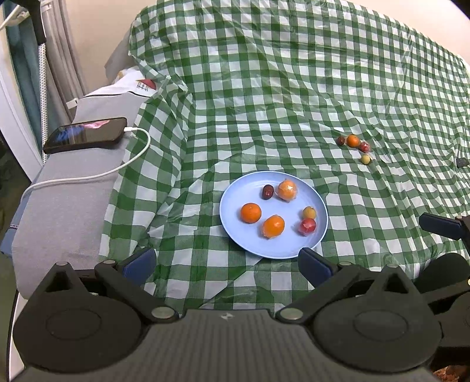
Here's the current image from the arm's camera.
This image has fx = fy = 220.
Determine whether the phone is down or up from the orange @ (250, 212) in the image.
=> Up
Which way does the red fruit @ (307, 226) have to go in the picture to reach the phone? Up or down?
=> Up
In the picture, would the phone be moved right or left to get to the red fruit @ (307, 226)?
=> Right
Toward which side of the frame must the phone be moved to get to the orange @ (250, 212)? Say left or right.
=> Right
Which way must the phone move to reach the small yellow fruit @ (309, 211), left or right?
=> Right
Quick one: the orange @ (250, 212) narrower than 8 centimetres? Yes or no?
=> Yes
Toward the phone, does the small yellow fruit @ (309, 211) need to move up or down in the image?
=> Up
